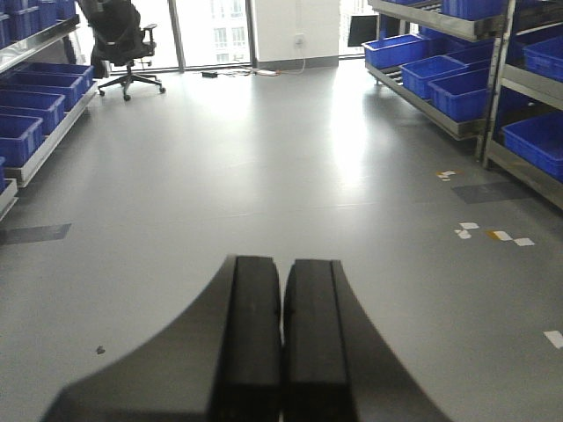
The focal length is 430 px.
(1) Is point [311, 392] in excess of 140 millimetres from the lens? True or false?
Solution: False
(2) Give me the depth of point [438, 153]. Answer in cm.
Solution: ~254.0 centimetres
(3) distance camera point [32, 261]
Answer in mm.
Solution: ~1852 millimetres
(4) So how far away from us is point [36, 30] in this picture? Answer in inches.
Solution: ~104.8 inches
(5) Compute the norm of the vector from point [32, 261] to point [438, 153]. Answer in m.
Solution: ~2.147 metres
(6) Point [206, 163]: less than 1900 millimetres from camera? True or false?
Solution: False
